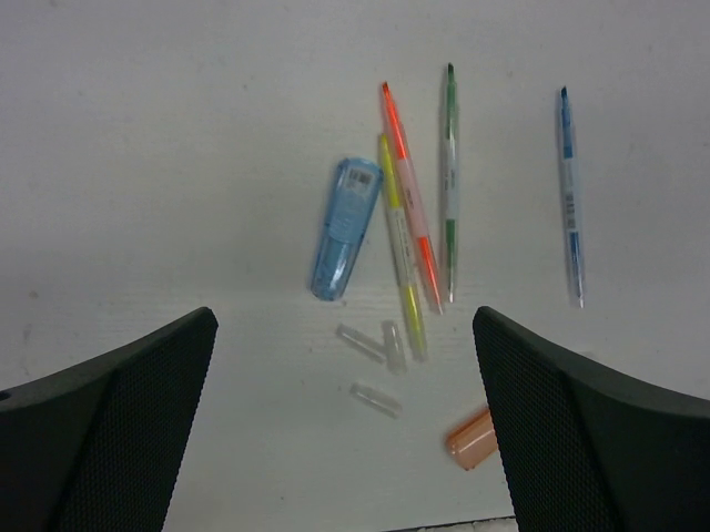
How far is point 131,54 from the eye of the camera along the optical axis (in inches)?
9.08

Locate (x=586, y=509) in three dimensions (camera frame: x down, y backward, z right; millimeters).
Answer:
(45, -80, 42)

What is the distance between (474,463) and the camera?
0.948 feet

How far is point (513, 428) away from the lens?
0.372 ft

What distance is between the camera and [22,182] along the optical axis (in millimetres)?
230

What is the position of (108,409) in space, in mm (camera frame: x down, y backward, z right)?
(28, -87, -51)

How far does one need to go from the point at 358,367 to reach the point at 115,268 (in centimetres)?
15.5

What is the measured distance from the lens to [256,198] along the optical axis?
252 mm

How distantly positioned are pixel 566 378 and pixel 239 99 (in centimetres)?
22.5

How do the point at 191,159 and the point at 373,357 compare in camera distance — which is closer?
the point at 191,159

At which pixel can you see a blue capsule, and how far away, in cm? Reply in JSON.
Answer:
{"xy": [344, 227], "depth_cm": 24.9}

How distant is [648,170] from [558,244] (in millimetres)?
83

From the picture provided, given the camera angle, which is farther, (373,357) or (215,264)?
(373,357)

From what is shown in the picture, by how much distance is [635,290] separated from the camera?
0.30m

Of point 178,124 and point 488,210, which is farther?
point 488,210

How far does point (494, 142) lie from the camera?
272mm

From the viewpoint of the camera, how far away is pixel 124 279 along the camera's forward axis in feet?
0.81

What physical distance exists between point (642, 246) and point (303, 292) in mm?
238
